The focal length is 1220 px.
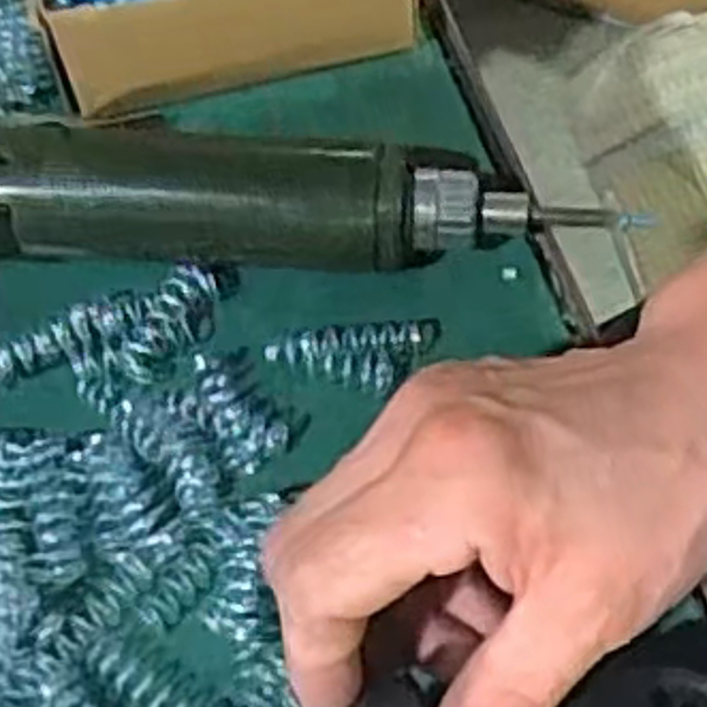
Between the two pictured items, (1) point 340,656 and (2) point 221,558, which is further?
(2) point 221,558

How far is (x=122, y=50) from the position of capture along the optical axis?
39.3cm

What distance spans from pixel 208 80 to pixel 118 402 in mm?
118

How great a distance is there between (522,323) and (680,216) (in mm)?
224

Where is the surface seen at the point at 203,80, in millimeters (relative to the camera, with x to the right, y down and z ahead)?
(-51, -93, 414)

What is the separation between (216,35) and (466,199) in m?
0.101

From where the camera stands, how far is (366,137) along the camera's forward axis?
16.29 inches

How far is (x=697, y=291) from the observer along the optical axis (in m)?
0.291

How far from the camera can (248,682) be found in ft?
1.079

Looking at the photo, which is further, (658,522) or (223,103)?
(223,103)

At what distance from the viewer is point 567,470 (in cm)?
25.1

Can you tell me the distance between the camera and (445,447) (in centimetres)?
25.0

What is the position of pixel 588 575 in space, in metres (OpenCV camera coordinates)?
(0.049, 0.046, 0.256)

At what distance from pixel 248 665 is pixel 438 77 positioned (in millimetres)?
216

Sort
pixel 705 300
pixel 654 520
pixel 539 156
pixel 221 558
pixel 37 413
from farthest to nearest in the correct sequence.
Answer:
pixel 539 156
pixel 37 413
pixel 221 558
pixel 705 300
pixel 654 520

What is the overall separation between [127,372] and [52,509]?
4.6 cm

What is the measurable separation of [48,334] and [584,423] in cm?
19.2

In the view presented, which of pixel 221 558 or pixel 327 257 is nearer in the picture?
pixel 221 558

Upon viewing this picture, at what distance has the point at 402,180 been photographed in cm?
37.1

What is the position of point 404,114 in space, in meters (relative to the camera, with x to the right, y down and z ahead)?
(0.018, -0.084, 0.425)

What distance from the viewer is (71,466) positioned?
14.22 inches

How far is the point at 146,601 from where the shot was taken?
347mm

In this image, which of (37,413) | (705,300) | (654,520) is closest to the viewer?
(654,520)
